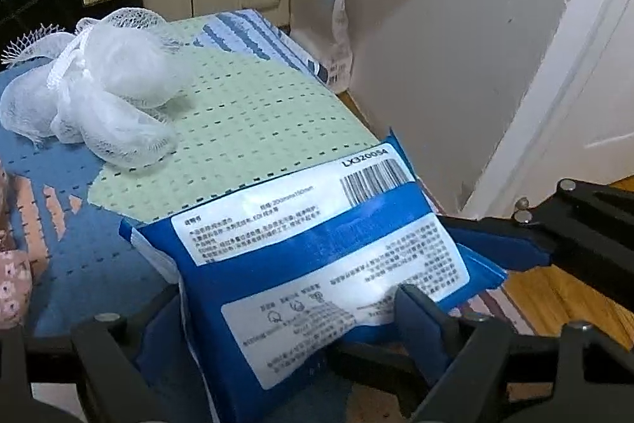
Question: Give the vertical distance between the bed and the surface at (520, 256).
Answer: Its height is 2.5 centimetres.

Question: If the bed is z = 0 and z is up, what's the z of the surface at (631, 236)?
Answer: Its height is 4.7 centimetres.

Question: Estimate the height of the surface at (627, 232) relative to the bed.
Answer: It's 4.6 centimetres up.

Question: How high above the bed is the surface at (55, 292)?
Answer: Its height is 0.0 centimetres.

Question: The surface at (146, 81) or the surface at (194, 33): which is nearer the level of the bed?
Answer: It's the surface at (194, 33).

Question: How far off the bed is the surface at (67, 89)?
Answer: It's 3.8 centimetres up.

